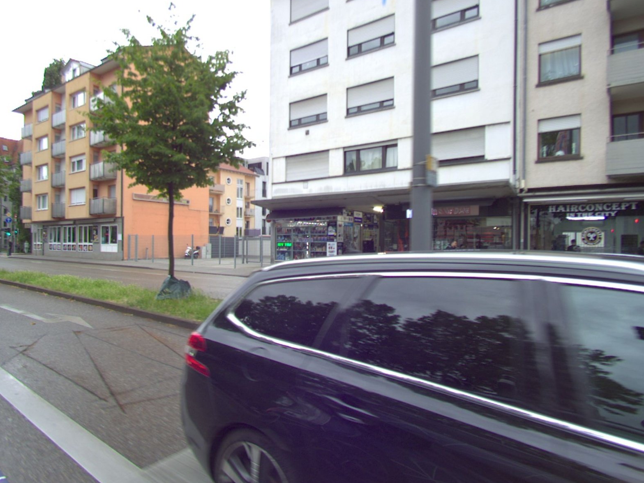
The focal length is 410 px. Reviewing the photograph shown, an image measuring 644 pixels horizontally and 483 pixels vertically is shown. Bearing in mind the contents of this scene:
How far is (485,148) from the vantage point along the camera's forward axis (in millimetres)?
17476

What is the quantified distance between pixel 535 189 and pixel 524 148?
5.23ft

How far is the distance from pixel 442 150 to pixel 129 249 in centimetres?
2643

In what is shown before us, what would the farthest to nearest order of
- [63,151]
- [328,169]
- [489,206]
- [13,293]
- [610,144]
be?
[63,151] > [328,169] > [489,206] > [610,144] > [13,293]

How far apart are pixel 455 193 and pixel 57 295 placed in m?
14.8

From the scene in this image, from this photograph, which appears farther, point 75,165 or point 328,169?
point 75,165

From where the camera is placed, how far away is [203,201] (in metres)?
40.3

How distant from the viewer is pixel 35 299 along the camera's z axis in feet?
34.3

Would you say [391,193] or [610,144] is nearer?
[610,144]

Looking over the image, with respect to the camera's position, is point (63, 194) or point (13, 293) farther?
point (63, 194)

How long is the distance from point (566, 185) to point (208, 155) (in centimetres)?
1357

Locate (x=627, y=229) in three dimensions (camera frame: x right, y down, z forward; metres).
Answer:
(15.35, -0.61, 22.04)

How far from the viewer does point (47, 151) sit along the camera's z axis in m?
38.7

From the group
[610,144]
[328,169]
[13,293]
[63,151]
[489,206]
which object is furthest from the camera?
[63,151]

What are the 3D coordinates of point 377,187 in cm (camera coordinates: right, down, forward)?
(261, -256, 2006)

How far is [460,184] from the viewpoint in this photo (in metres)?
16.3

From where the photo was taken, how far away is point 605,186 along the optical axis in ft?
50.9

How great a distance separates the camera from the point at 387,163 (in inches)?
796

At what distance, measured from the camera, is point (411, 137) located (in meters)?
5.74

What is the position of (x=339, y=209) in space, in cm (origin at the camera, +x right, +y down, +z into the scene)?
(84, -156, 2082)

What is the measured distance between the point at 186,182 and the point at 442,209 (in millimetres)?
12130

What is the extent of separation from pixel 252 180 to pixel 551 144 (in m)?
45.7

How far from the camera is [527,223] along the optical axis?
16596 mm
